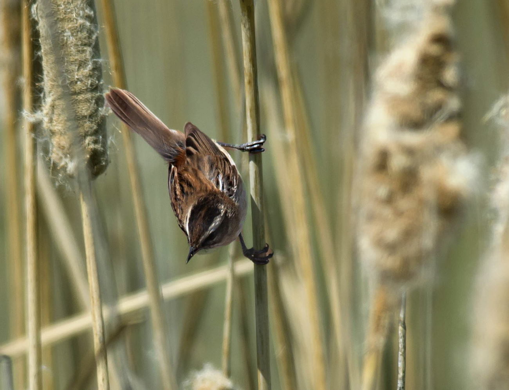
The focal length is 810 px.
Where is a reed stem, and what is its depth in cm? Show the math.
Pixel: (94, 288)
Opposite edges: (85, 183), (103, 389)
Size in pixels = √((103 - 85)² + (389 - 183)²) = 207 px
Physical size ≈ 11.6 cm
Distance from the camera = focal length · physical size / size in pixels = 810 · 11.6 / 207 = 45.4 cm
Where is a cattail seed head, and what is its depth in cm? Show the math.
Pixel: (413, 156)
Opposite edges: (397, 284), (434, 7)
Size in pixels = √((434 - 397)² + (284 - 7)²) = 279 px
Physical size ≈ 15.6 cm
Distance from the camera = focal length · physical size / size in pixels = 810 · 15.6 / 279 = 45.3 cm
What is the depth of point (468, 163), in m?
0.452
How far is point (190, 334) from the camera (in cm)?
61.0
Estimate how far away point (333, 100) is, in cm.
58.2
